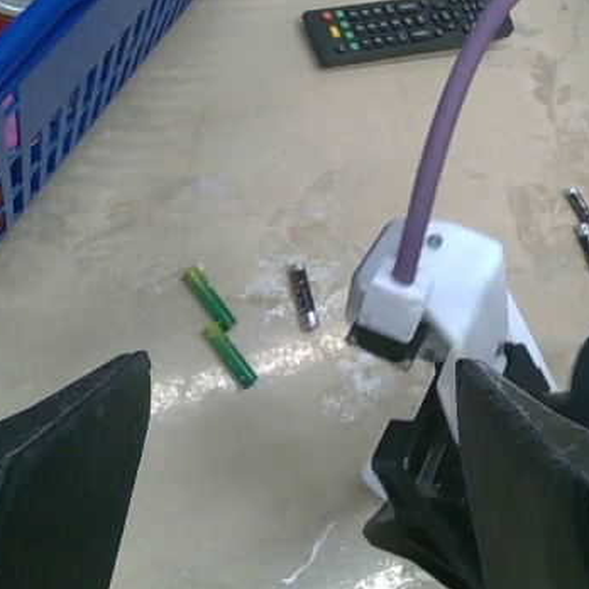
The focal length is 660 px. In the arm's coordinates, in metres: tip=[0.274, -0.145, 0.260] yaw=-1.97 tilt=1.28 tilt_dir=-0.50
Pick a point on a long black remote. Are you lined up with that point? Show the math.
Long black remote: pixel (388, 29)
Going straight down, the gripper lands at: (167, 476)
Offset right in the picture ~ 0.131 m
Offset up in the picture ~ 0.335 m
Picture right, in the arm's axes = (cos(yaw), sin(yaw)) = (cos(-1.97), sin(-1.97)) = (-0.389, -0.921)
Picture up, in the arm's axes = (-sin(yaw), cos(yaw)) = (0.921, -0.389)
Move = offset right * picture right + offset up * picture up = 0.131 * (-0.389, -0.921) + 0.335 * (0.921, -0.389) = (0.258, -0.251) m
New position = tip + move = (0.274, -0.145) + (0.258, -0.251) = (0.532, -0.396) m
Length of the move = sqrt(0.258**2 + (-0.251)**2) = 0.360 m
Lined up (within 0.02 m)? 0.360 >= 0.02, so no
